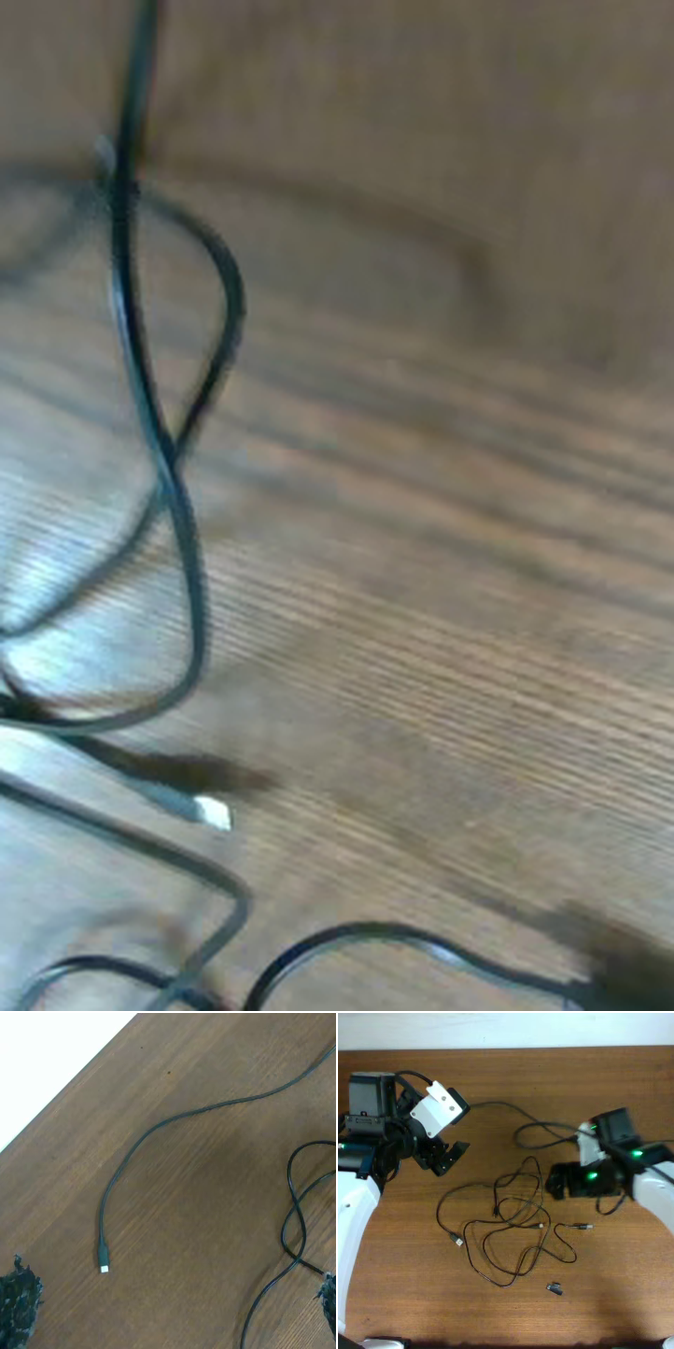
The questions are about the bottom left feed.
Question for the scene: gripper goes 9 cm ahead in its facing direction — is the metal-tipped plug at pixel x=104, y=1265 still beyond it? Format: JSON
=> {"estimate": true}
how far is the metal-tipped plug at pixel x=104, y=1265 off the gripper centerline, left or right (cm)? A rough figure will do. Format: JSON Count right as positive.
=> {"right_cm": -9}
